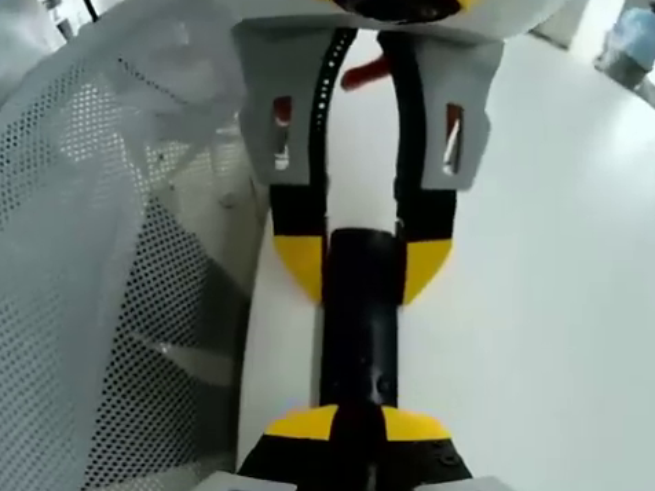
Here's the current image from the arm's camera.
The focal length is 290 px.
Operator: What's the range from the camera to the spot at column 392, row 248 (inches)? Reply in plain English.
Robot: Maybe 6.6 inches.
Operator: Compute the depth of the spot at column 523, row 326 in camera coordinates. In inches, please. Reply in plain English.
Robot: 5.9 inches.
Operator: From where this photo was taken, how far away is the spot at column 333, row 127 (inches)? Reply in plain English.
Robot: Estimated at 9.3 inches.
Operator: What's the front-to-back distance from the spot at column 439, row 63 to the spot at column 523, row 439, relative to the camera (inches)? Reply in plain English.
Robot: Something like 1.4 inches.
